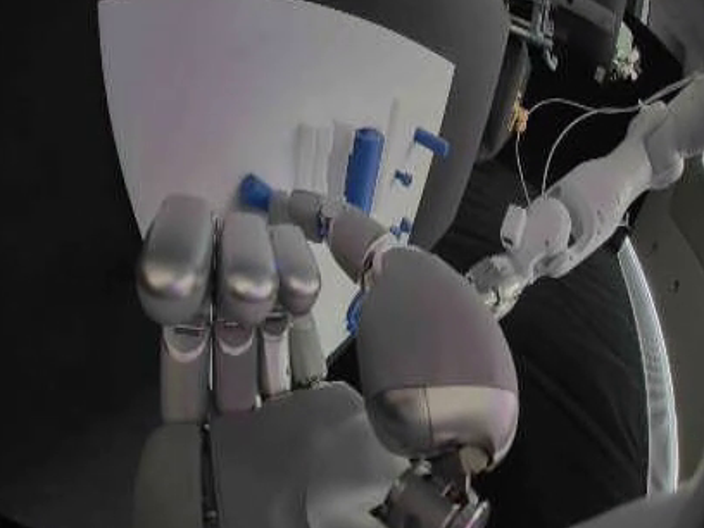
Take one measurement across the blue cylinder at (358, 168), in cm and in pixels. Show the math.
Actual size ≈ 2.6 cm
Opposite edges: (347, 166), (379, 172)
Size in pixels = √((379 − 347)² + (172 − 166)²) = 33 px
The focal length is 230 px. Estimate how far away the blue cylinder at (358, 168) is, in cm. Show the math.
Distance = focal length × actual size ÷ size in pixels = 230 × 2.6 ÷ 33 = 18.1 cm
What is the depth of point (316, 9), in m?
0.110
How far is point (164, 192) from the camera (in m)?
0.104
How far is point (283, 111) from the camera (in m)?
0.132
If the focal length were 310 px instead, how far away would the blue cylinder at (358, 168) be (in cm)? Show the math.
Distance = focal length × actual size ÷ size in pixels = 310 × 2.6 ÷ 33 = 24.4 cm
